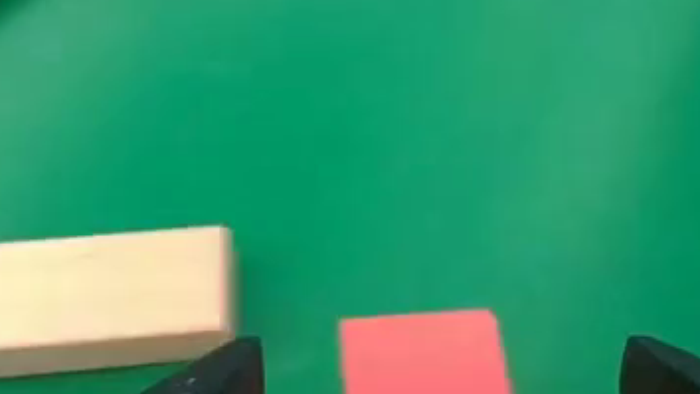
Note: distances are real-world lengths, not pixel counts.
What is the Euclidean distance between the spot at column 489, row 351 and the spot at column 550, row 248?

Around 5.9 cm.

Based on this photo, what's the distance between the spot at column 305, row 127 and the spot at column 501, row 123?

My estimate is 6.1 cm.

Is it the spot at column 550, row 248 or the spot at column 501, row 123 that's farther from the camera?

The spot at column 501, row 123, it's more distant.

